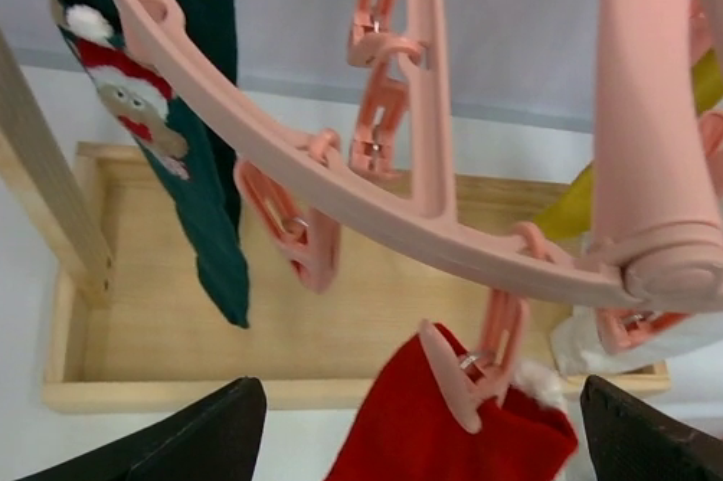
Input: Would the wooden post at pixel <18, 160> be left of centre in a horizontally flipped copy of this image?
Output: no
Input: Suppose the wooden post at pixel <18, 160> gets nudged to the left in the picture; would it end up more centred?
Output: no
